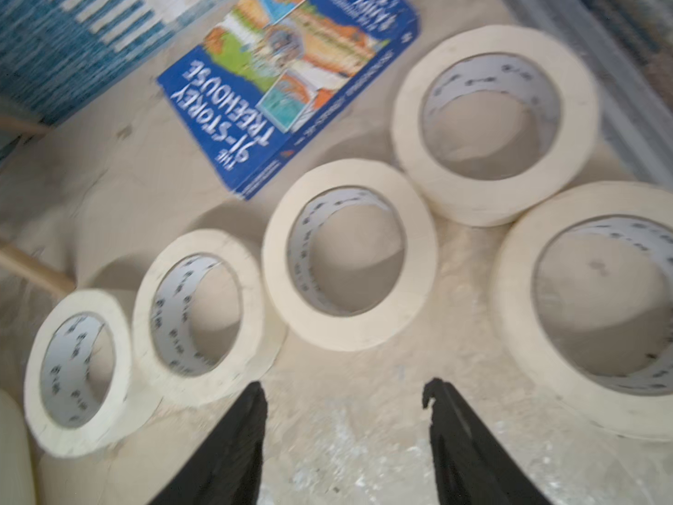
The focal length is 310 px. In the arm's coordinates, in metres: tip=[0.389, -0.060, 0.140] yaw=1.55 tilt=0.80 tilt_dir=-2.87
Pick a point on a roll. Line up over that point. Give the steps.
Roll: at (505, 59)
Spot straight below the gripper: (403, 361)
Gap right in the image ≈ 0.078 m
Gap up in the image ≈ 0.175 m
Image right, in the arm's axes = (cos(yaw), sin(yaw)) = (cos(1.55), sin(1.55)) = (0.021, 1.000)
Image up, in the arm's axes = (-sin(yaw), cos(yaw)) = (-1.000, 0.021)
Move = gap right * image right + gap up * image up = 0.078 * (0.021, 1.000) + 0.175 * (-1.000, 0.021) = (-0.173, 0.082) m
New position = tip + move = (0.389, -0.060) + (-0.173, 0.082) = (0.216, 0.022) m
Length of the move = sqrt((-0.173)^2 + 0.082^2) = 0.191 m
Lined up before moving (within 0.02 m)? 0.191 >= 0.02, so no
